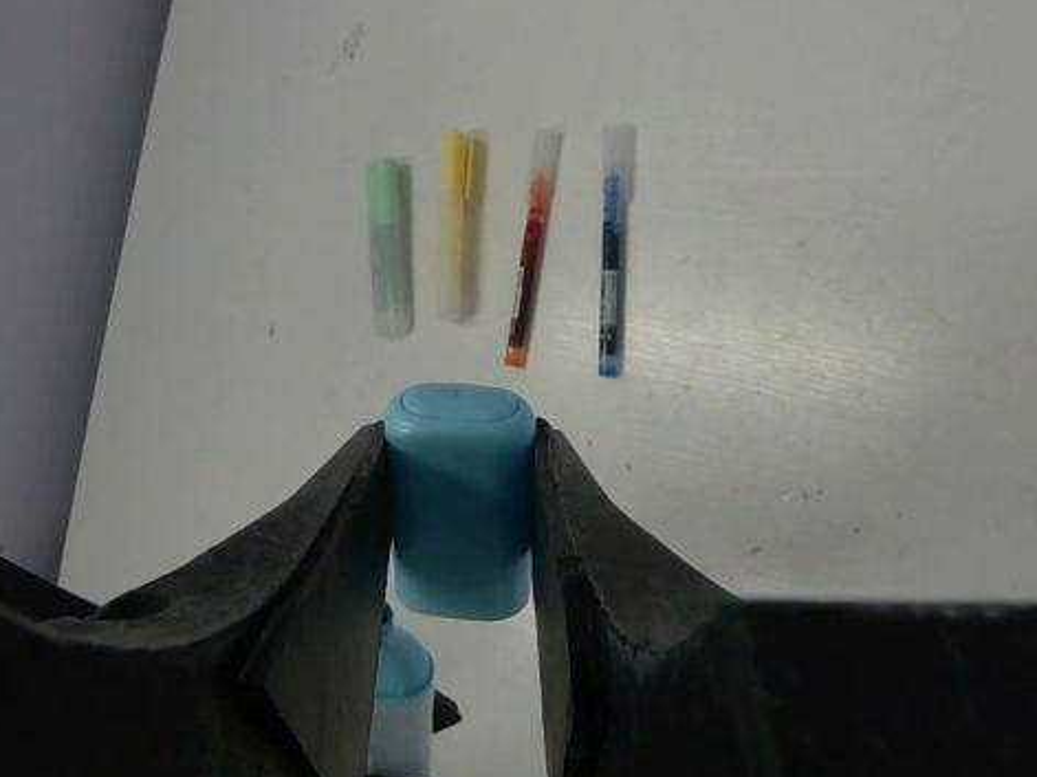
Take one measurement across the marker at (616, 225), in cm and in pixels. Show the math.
Physical span: about 14.2 cm
Endpoints: (613, 377), (619, 126)
Span in pixels = sqrt((619 - 613)^2 + (377 - 126)^2) = 251 px
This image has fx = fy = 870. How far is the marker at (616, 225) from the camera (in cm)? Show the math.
Depth = focal length * physical span / span in pixels = 870 * 14.2 / 251 = 49.2 cm
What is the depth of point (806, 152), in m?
0.427
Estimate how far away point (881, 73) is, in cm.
41.1
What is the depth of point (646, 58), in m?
0.486
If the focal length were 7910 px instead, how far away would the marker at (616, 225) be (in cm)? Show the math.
Depth = focal length * physical span / span in pixels = 7910 * 14.2 / 251 = 447.5 cm
